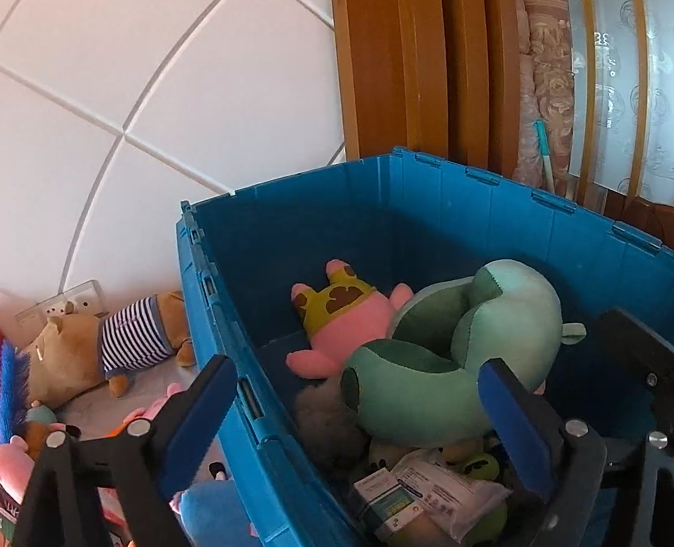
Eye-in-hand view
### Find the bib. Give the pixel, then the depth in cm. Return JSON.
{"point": null, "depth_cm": null}

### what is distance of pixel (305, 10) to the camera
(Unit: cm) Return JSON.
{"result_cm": 51.2}

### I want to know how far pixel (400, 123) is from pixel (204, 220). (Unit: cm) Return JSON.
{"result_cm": 42.5}

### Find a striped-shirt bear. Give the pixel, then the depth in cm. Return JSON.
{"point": [105, 346], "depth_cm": 49.5}

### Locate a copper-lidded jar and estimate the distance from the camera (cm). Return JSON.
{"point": null, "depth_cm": null}

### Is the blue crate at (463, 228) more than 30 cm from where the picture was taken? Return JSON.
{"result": true}

